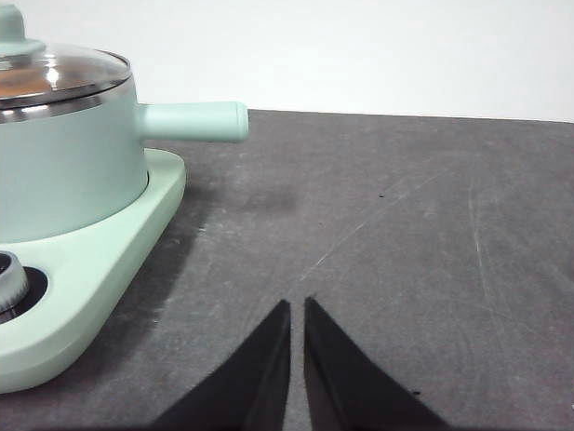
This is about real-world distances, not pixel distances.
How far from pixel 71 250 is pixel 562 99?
72.5 cm

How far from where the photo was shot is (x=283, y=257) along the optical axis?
0.359 m

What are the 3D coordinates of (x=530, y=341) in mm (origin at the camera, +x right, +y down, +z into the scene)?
(165, 85, 282)

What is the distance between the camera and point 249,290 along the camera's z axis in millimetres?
322

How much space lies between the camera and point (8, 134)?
9.63 inches

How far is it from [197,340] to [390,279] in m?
0.155

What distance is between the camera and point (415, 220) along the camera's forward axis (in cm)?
41.4

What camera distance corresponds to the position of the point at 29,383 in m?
0.219

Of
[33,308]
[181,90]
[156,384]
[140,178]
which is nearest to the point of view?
[33,308]

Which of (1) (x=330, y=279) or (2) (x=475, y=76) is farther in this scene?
(2) (x=475, y=76)

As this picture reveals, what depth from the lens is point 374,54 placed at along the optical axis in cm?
65.4

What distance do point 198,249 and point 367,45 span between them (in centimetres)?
45.4

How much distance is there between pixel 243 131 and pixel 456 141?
0.394 meters

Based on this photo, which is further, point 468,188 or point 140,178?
point 468,188

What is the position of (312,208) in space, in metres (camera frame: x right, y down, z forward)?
(0.026, -0.008, 0.431)

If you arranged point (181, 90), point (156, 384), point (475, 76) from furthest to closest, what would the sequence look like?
point (181, 90), point (475, 76), point (156, 384)

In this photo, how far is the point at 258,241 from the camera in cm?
37.9

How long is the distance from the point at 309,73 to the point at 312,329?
63.2cm

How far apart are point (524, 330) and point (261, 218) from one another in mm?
238

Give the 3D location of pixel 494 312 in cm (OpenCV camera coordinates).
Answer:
(15.1, 7.1, 30.5)

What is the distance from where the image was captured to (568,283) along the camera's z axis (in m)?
0.333

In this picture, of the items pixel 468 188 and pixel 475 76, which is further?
pixel 475 76

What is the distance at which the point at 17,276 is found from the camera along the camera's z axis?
228 mm
